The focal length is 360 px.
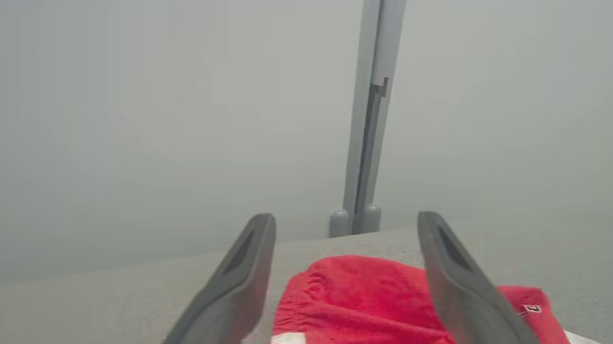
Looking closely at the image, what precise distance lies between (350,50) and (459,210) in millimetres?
451

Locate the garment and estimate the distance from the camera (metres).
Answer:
[369, 326], 0.236 metres

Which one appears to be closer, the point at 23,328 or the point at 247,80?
the point at 23,328

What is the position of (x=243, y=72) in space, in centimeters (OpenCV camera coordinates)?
(-9.0, -14.5, 55.4)

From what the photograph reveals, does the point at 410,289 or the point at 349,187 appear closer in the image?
the point at 410,289

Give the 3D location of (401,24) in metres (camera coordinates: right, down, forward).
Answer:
(0.157, -0.243, 0.593)

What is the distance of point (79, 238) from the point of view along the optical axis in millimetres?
589

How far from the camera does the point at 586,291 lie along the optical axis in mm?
316

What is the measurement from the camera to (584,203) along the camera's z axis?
0.904 meters

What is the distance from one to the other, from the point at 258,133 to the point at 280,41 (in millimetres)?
143

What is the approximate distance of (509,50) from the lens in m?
0.657

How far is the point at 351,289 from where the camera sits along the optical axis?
26.0cm

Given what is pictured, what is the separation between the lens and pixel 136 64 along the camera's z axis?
51.5 centimetres

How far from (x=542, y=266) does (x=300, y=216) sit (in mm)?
426

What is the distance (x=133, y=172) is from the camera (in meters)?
0.570

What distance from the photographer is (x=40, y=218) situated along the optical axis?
56.0 centimetres

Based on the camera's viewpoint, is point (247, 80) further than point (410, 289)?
Yes

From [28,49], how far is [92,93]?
0.079 metres
